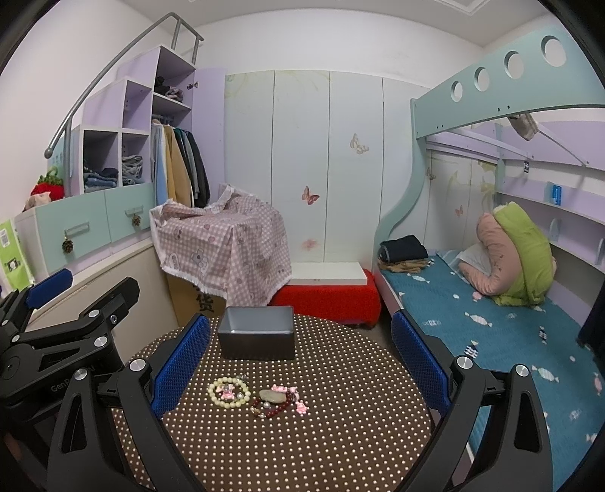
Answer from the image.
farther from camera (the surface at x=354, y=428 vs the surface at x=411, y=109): The surface at x=411, y=109
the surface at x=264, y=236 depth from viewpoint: 1.32 m
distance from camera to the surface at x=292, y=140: 1.53 m
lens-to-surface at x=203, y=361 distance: 0.40 m
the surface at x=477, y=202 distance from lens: 1.51 m
